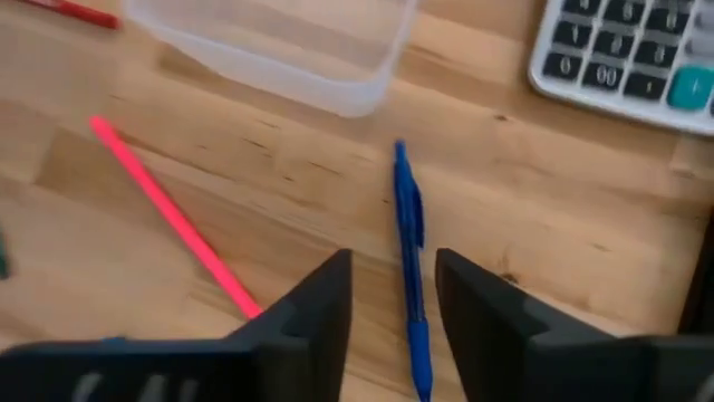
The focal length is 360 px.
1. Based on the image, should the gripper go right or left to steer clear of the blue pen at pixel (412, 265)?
left
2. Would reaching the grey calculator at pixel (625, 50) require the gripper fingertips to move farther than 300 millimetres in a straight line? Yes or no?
no
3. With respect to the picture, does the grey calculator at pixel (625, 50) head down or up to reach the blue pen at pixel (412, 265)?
down
